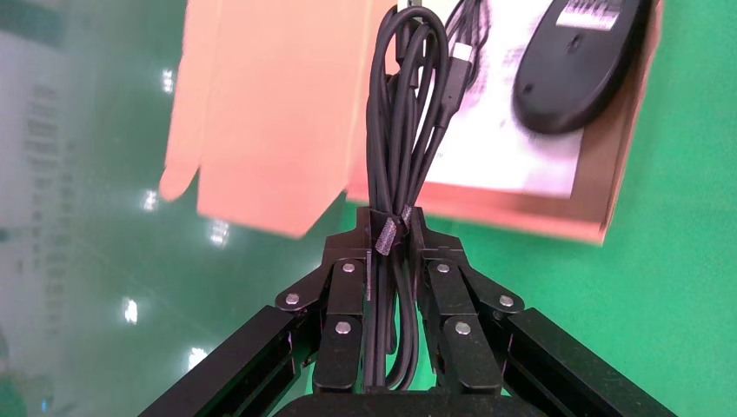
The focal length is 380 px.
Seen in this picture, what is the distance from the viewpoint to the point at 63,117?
58.7 centimetres

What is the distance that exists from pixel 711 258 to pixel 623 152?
75 mm

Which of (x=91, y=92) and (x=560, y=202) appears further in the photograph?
(x=91, y=92)

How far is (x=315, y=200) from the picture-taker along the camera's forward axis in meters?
0.31

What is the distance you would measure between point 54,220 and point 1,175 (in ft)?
0.65

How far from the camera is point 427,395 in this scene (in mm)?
71

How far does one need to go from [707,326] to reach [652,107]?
13.0 centimetres

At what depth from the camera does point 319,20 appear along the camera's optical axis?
11.99 inches

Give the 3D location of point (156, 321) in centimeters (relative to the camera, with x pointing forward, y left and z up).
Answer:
(47.0, 26.6, -13.5)

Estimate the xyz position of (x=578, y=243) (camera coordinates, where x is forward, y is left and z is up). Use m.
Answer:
(0.247, -0.137, -0.020)

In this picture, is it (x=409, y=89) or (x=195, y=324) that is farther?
(x=195, y=324)

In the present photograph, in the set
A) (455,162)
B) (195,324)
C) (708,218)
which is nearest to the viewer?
(708,218)

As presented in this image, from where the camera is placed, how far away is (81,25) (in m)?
0.57

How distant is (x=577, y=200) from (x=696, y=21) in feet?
0.39

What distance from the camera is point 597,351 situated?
24.0 centimetres

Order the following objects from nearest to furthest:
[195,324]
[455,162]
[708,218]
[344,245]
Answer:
1. [344,245]
2. [708,218]
3. [455,162]
4. [195,324]

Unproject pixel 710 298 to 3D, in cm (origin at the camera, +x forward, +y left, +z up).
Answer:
(21.0, -19.1, -4.8)

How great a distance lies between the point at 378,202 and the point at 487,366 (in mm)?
82

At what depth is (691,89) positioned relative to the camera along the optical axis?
21.8cm

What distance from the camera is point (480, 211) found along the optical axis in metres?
0.28

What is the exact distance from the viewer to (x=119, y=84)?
53.2 cm

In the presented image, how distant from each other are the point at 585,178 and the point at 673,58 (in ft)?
0.27

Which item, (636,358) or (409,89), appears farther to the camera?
(636,358)
